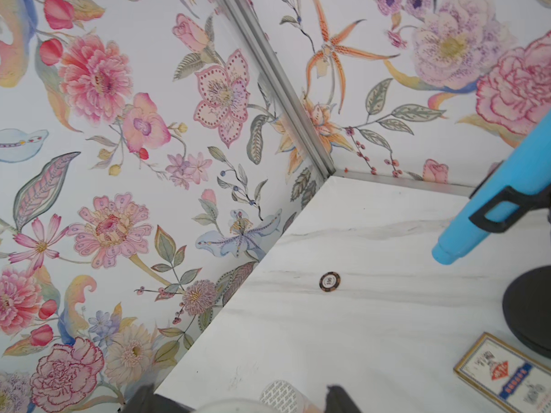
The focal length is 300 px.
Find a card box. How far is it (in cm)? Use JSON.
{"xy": [519, 386], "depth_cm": 31.8}
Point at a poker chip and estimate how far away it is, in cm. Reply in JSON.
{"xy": [329, 282], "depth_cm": 57.5}
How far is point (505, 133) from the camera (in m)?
0.428
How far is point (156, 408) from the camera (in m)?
0.177
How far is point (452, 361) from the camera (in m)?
0.381
